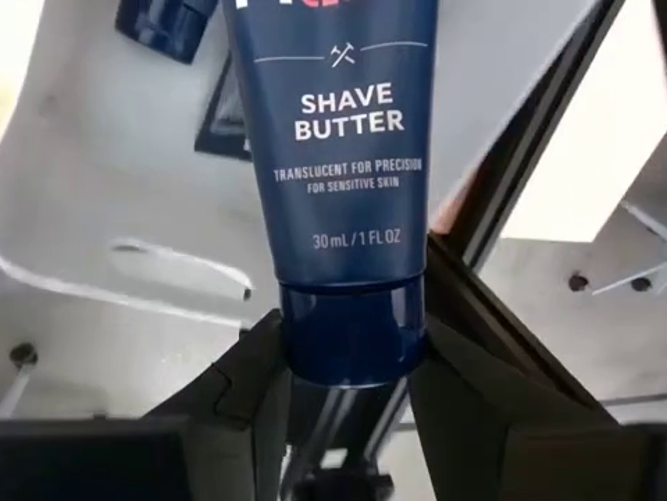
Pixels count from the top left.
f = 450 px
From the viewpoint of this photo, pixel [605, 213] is 0.339 meters away.
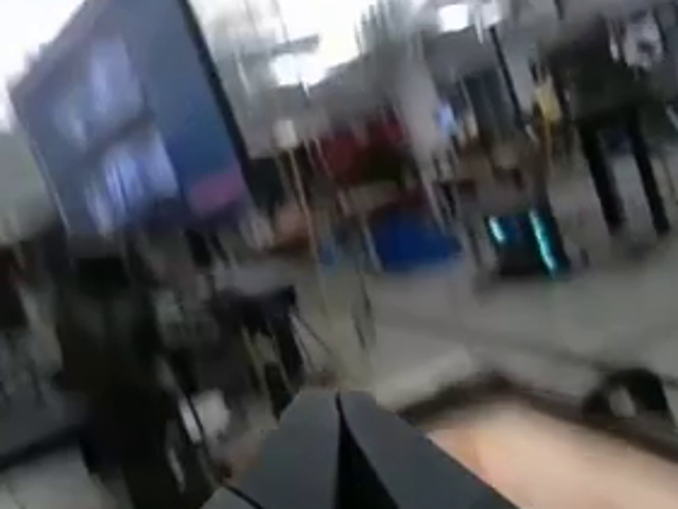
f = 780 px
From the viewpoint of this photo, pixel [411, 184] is 5.519 meters away.
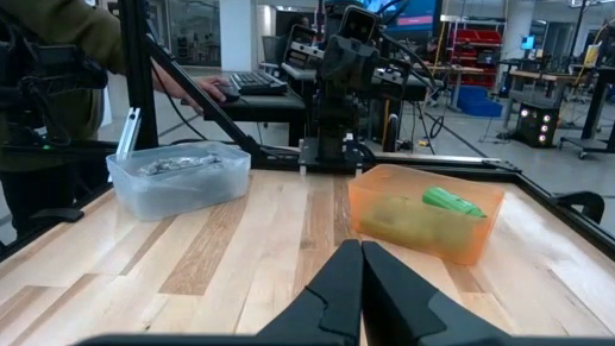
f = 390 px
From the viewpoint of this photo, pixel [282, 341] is 0.034 meters away.
